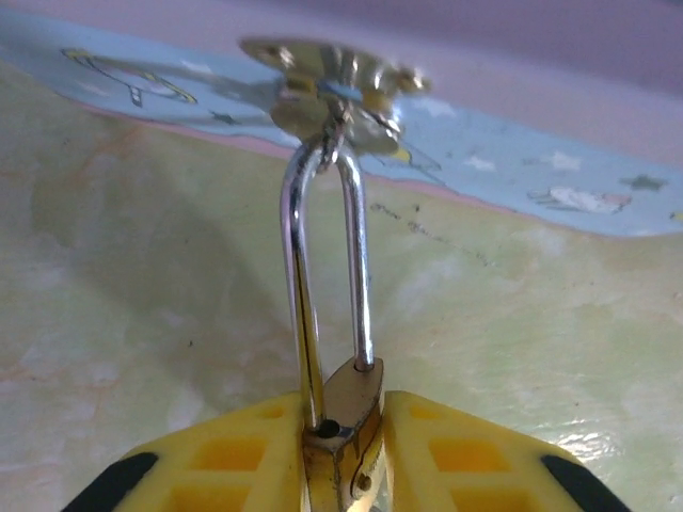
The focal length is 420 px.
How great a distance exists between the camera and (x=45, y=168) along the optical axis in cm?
11.5

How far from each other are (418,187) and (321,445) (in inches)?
2.59

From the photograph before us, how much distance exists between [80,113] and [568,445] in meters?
0.162

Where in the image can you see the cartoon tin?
(534, 176)

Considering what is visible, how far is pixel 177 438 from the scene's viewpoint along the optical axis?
0.227 feet

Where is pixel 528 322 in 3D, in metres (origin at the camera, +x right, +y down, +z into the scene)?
(0.051, 0.018, 0.113)

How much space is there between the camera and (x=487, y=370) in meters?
0.112

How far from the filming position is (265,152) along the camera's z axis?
0.372 feet

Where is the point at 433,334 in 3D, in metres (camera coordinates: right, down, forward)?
(0.025, 0.021, 0.113)

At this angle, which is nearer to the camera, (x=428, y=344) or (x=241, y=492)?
(x=241, y=492)

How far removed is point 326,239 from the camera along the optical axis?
0.374 ft

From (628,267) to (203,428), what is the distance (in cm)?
11.3

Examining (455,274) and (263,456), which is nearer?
(263,456)

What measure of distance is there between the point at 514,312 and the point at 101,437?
0.117 meters

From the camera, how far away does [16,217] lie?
0.115 m

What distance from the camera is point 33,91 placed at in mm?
116

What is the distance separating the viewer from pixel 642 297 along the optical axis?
0.113m

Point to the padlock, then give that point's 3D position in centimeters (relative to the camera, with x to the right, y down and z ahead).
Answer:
[350, 397], at (0.2, 3.0, 8.7)
